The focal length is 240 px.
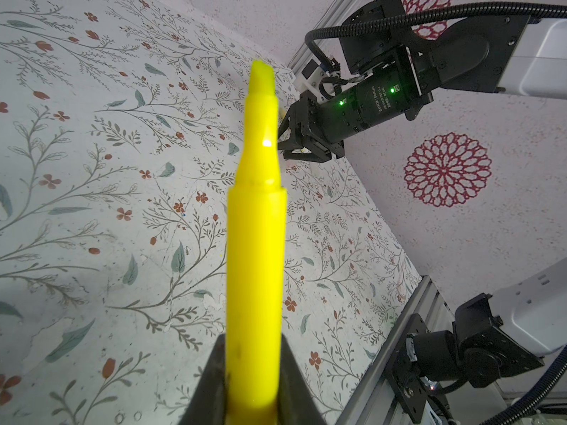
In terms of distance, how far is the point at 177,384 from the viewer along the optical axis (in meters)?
0.182

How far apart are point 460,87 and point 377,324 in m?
0.332

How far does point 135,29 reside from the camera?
0.353 meters

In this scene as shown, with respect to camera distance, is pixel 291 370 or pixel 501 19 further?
pixel 501 19

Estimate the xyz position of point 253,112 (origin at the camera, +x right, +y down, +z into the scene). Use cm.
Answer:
(-0.8, -2.4, 6.0)

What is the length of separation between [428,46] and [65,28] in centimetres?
42.2

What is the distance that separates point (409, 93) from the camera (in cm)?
28.9

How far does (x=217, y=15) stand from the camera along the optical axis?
1.891ft

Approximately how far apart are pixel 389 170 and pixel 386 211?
0.368ft

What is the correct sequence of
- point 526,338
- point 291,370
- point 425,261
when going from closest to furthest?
point 291,370, point 526,338, point 425,261

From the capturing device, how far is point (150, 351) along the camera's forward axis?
0.179 m

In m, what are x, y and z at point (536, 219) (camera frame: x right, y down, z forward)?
(0.518, 0.012, 0.571)

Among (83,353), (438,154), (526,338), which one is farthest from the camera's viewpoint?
(438,154)

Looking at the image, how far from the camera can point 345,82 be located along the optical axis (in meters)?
0.351

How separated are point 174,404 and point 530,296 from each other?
40.8cm

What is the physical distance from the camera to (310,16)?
72.7 cm

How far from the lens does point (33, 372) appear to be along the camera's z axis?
0.130 metres

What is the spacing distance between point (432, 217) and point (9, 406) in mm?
782

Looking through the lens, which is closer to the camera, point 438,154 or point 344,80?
point 344,80

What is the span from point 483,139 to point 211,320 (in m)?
0.688

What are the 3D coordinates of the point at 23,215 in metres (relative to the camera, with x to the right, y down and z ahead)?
(-0.199, 0.003, 0.158)

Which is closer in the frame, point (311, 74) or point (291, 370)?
point (291, 370)

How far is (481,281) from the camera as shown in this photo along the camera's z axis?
0.635 metres
